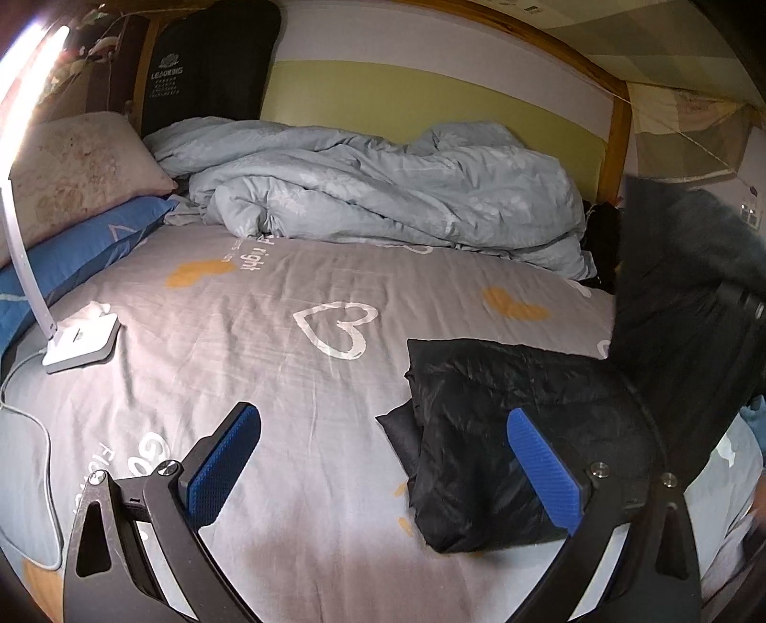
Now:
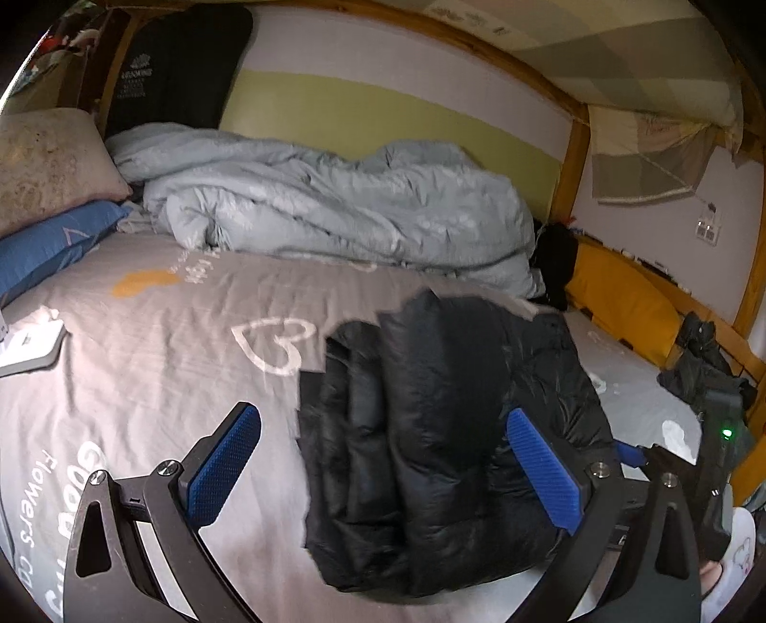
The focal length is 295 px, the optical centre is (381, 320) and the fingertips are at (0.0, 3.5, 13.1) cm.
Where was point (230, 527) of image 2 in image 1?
[298, 511]
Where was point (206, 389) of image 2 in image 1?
[271, 376]
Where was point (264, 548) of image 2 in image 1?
[331, 528]
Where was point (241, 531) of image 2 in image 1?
[308, 513]
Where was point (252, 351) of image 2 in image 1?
[316, 336]
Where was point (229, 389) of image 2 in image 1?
[295, 374]
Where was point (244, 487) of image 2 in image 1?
[313, 470]
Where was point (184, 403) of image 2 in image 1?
[249, 390]
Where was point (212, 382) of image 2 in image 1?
[277, 368]
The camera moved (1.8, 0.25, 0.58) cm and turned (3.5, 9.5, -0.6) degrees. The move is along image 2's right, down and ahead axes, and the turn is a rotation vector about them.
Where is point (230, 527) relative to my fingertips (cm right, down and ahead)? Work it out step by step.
In image 1: (298, 511)
Lens distortion: too large to triangulate
Depth by eye ≈ 15.1 cm
Right of the camera ≈ -10.8 cm
Down from the camera ≈ 14.8 cm
From the fingertips = (right, down, depth) - fingertips = (-10.8, 14.8, 15.1) - (0.0, 3.5, 13.1) = (-10.8, 11.3, 2.0) cm
If I closed now, would that point be between the fingertips? no
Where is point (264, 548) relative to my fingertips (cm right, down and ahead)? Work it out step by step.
In image 1: (331, 528)
Lens distortion: too large to triangulate
Depth by eye ≈ 14.7 cm
Right of the camera ≈ -8.2 cm
Down from the camera ≈ 15.8 cm
From the fingertips = (right, down, depth) - fingertips = (-8.2, 15.8, 14.7) - (0.0, 3.5, 13.1) = (-8.2, 12.3, 1.6) cm
If I closed now, would that point be between the fingertips? no
